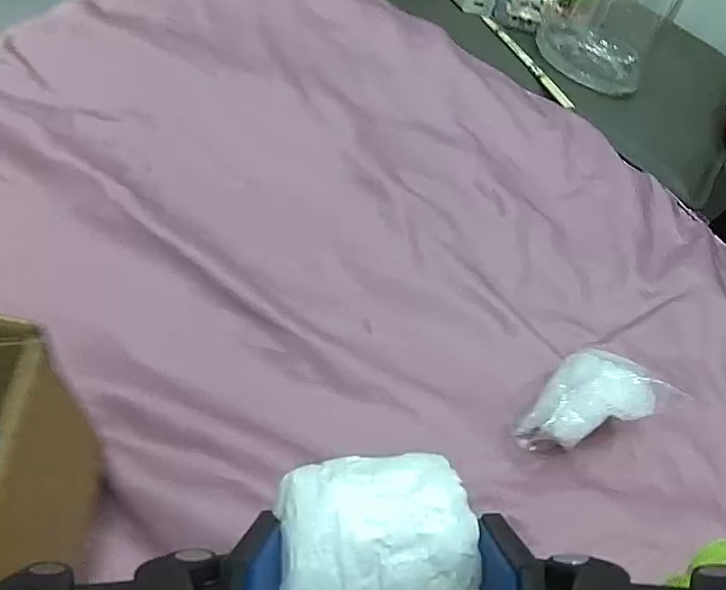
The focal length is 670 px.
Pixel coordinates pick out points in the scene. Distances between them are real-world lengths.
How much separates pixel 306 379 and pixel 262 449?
43mm

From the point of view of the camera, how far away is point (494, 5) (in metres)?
0.66

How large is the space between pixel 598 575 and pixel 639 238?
371 mm

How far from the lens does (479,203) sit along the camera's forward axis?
1.348ft

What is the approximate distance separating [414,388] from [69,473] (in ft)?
0.56

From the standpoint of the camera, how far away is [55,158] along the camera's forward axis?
1.179ft

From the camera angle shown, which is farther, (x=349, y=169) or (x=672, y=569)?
(x=349, y=169)

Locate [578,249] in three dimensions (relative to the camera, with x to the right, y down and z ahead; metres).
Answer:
(0.137, -0.031, 0.414)

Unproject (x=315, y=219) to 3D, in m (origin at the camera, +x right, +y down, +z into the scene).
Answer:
(-0.026, -0.042, 0.374)

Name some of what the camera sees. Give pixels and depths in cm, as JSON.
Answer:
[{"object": "brown cardboard box", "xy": [27, 390], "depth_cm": 18.1}, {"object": "white crumpled paper wad", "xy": [378, 549], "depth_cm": 12.5}]

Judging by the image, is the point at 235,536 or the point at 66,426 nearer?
the point at 66,426

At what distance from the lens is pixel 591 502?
30.5cm

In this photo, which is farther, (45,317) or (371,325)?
(371,325)

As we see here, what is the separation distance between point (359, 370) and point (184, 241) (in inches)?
4.50

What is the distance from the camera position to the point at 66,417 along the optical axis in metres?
0.21

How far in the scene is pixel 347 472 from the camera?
0.14 metres

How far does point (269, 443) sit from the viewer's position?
0.938 feet

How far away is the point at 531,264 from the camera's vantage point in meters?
0.40
